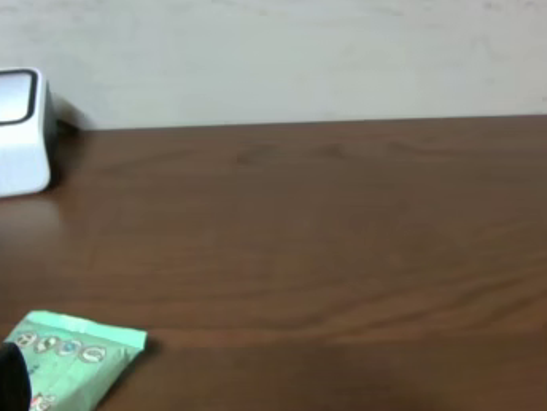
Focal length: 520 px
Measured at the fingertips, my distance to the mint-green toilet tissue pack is 217 millimetres.
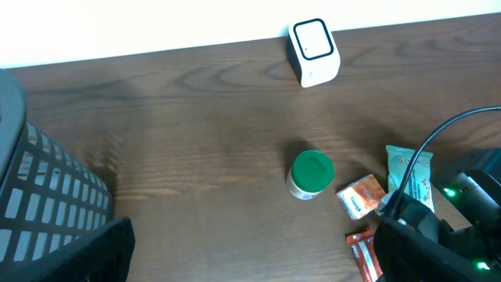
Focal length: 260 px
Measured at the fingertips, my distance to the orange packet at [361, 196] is 402 millimetres.
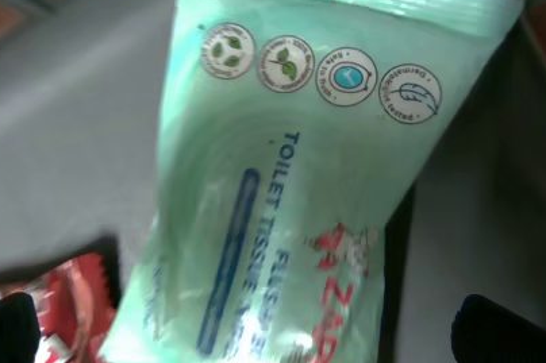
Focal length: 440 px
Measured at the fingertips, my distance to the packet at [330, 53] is 66 millimetres.
